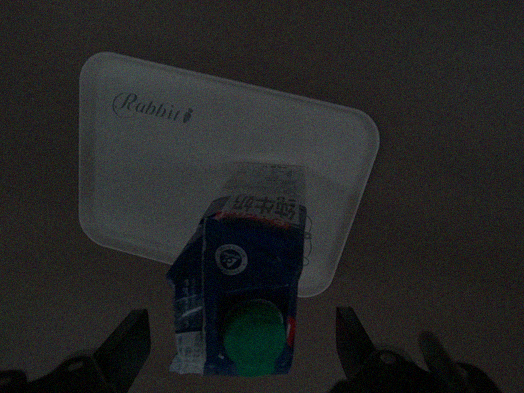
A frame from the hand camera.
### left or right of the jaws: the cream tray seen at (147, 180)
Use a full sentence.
The lateral correction needed for the cream tray seen at (147, 180) is to the left.

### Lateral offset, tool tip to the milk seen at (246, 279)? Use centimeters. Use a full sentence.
Relative to the jaws, the side-to-side position of the milk seen at (246, 279) is 0.2 centimeters right.

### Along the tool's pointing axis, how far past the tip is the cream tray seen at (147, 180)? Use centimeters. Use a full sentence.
The remaining forward travel before the fingers are even with the cream tray seen at (147, 180) is 20.5 centimeters.

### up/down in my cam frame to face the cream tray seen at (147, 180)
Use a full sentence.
To point straight at the cream tray seen at (147, 180), the robot's hand shifts in its camera picture up.

